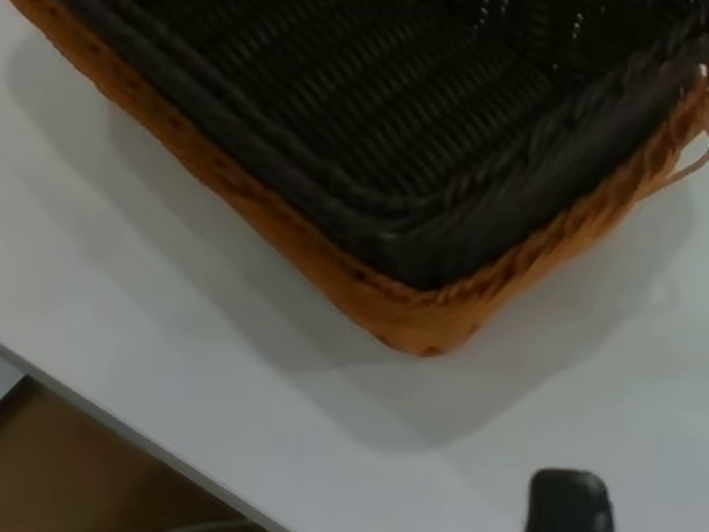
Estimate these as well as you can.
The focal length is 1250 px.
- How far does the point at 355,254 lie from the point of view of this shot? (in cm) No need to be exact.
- Roughly 44 centimetres
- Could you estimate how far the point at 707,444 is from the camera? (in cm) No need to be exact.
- Roughly 51 centimetres
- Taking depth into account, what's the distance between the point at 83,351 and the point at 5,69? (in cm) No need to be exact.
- Roughly 17 centimetres
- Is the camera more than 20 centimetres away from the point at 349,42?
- Yes
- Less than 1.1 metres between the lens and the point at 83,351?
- Yes
